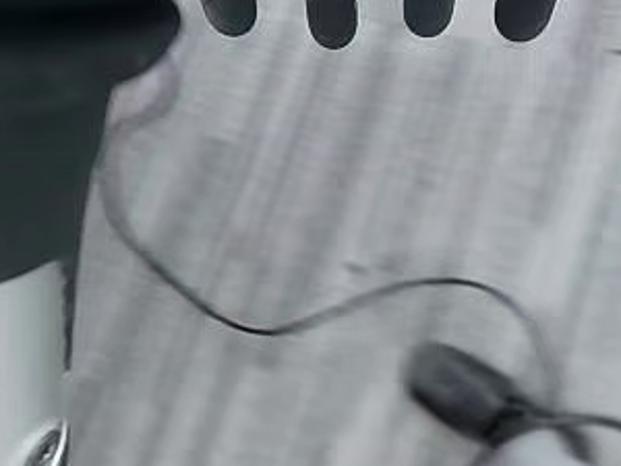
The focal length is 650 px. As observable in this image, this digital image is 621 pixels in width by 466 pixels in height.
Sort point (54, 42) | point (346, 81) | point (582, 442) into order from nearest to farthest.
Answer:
1. point (54, 42)
2. point (582, 442)
3. point (346, 81)

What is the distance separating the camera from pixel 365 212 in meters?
0.669

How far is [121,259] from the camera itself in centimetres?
71.1

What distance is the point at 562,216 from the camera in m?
0.635

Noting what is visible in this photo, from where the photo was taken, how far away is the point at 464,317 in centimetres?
63.7

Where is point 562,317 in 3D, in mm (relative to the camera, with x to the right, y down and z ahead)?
(235, 79, 622)

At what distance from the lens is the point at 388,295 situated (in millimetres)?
653

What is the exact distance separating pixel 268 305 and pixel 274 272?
0.034m

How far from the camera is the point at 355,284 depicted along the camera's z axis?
66.0 centimetres

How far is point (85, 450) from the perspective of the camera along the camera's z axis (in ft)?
2.248

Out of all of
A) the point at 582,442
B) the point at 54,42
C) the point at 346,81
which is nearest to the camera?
the point at 54,42

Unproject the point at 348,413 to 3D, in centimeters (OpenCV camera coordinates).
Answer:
(3.6, 17.2, 64.2)

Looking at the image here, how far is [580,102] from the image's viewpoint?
648 mm

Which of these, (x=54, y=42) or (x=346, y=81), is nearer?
(x=54, y=42)

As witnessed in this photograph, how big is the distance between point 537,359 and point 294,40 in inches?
16.27

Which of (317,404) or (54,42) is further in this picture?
(317,404)

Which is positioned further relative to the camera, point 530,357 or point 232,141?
point 232,141

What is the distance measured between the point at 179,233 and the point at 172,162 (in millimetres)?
80

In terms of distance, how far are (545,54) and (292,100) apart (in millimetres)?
267

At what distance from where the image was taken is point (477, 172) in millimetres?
655

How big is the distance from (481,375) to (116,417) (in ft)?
1.207

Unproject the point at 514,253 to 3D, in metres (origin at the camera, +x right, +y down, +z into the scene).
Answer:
(0.197, 0.020, 0.637)

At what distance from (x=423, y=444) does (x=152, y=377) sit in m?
0.279
